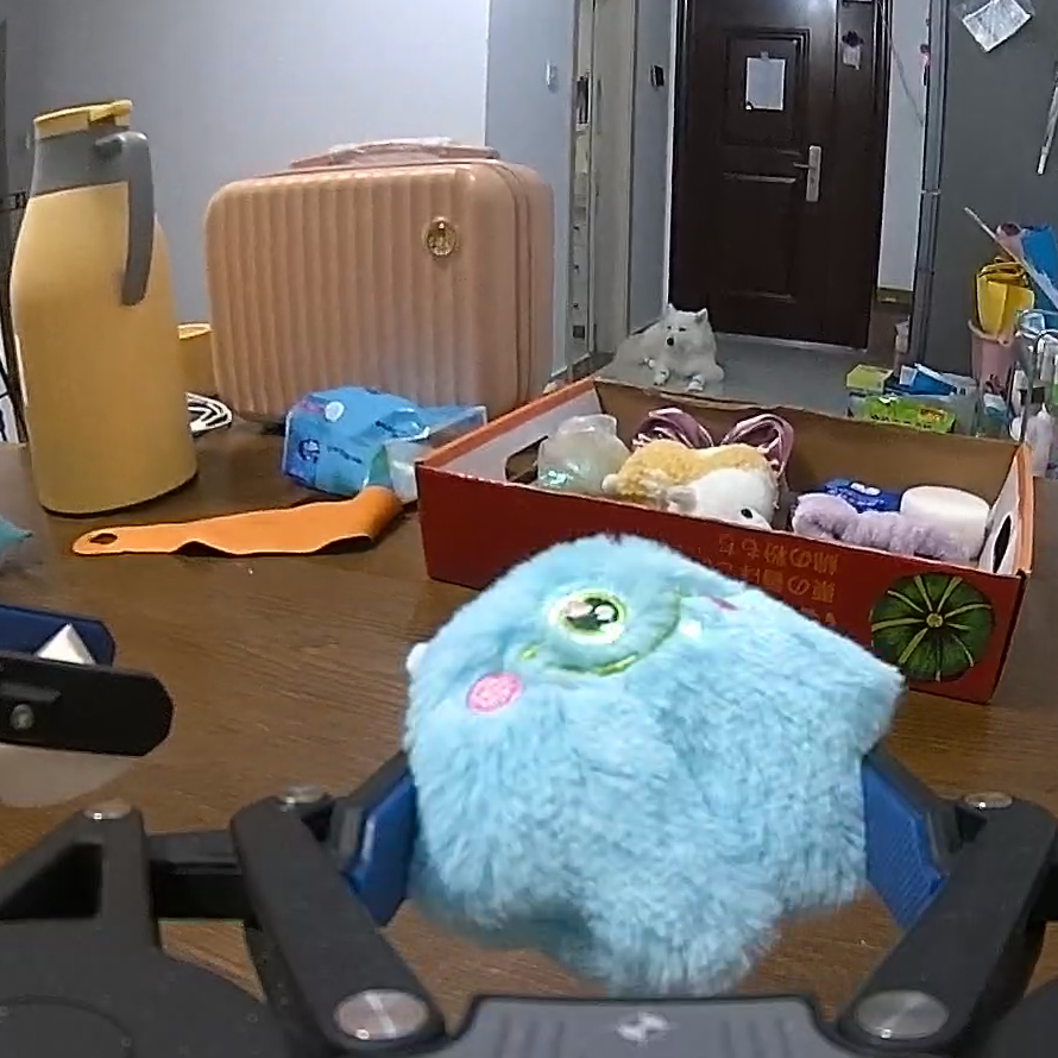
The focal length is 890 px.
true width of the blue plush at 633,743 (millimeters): 71
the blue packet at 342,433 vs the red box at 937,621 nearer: red box
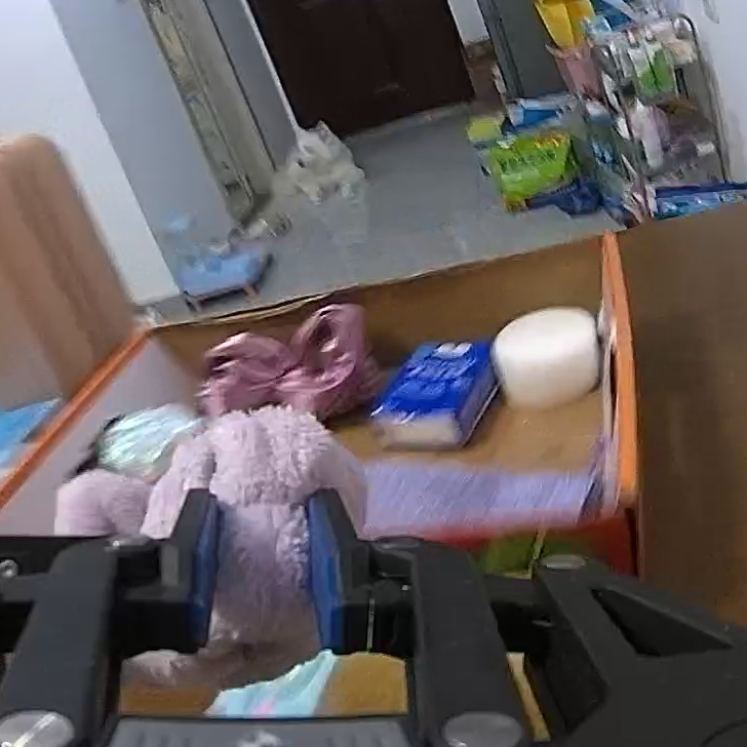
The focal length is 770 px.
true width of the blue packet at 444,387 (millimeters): 64
